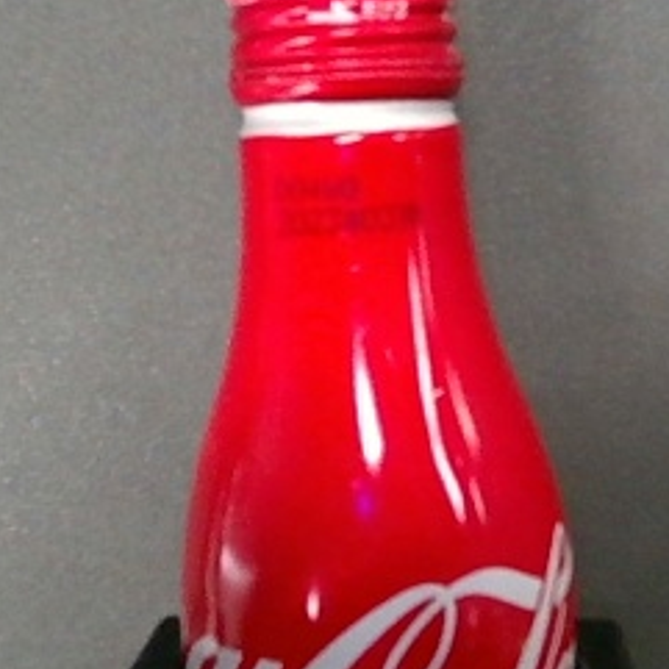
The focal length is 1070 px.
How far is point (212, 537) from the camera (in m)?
0.12
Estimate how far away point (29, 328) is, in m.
0.17
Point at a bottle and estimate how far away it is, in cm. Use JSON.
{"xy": [378, 553], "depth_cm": 11.7}
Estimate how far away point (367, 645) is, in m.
0.12
